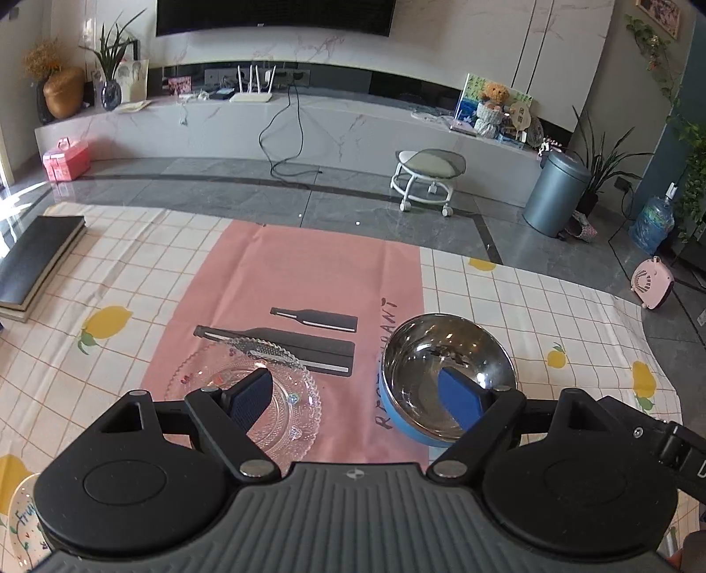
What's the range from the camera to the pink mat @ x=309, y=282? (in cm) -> 40.2 centimeters
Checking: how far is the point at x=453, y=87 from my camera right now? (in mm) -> 1382 millimeters
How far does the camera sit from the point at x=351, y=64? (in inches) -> 52.5 inches
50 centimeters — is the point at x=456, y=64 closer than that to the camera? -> no
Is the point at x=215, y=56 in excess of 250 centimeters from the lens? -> no
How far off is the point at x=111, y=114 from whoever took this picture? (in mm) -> 1207 millimeters
